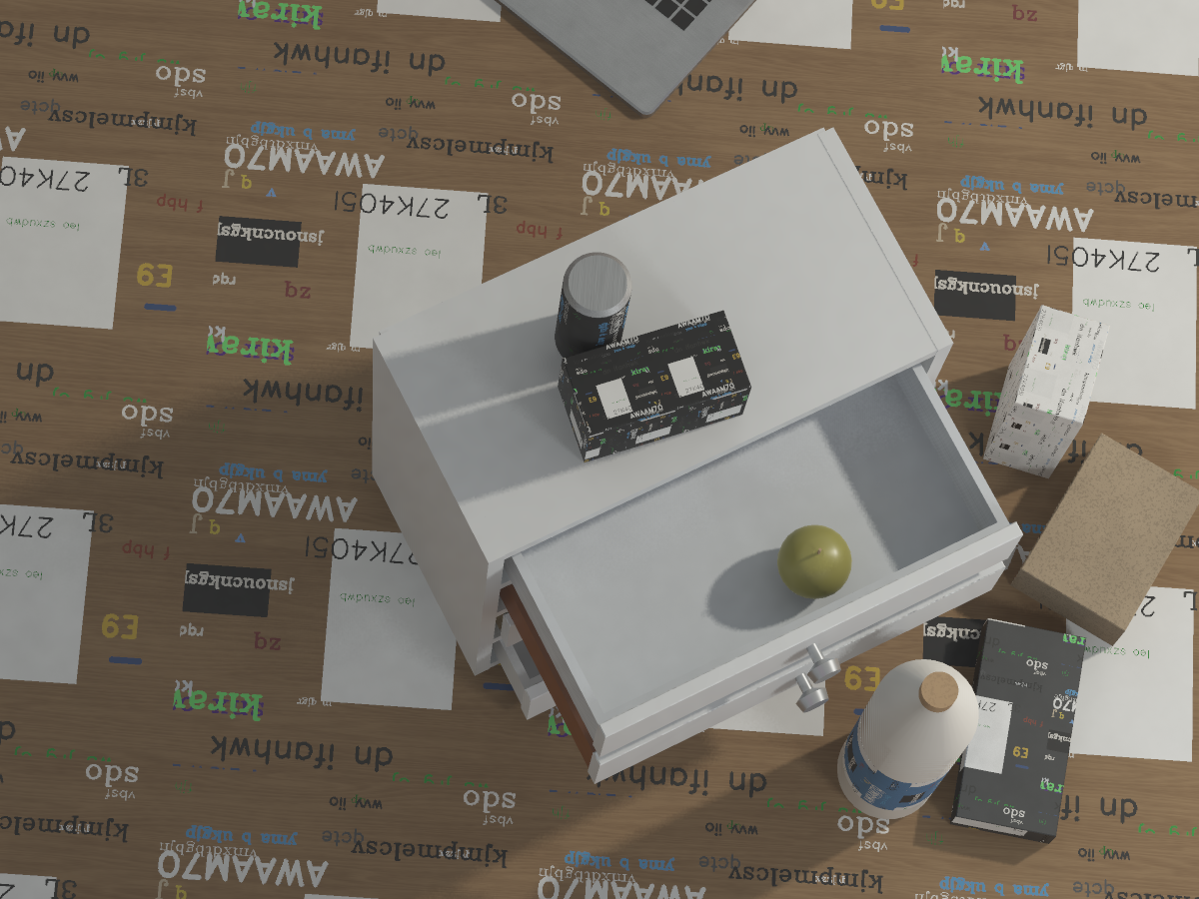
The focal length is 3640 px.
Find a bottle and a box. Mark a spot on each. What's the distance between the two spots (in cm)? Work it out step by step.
Bottle: at (907, 738), depth ~ 295.5 cm
Box: at (1107, 539), depth ~ 322.1 cm
Difference across the image ~ 25.2 cm
Depth difference = 322.1 - 295.5 = 26.6 cm
Total distance = sqrt(difference across the image**2 + depth difference**2) = sqrt(25.2**2 + 26.6**2) = 36.6 cm
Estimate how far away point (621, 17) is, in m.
3.386
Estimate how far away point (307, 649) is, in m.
3.206
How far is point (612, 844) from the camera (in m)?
3.172
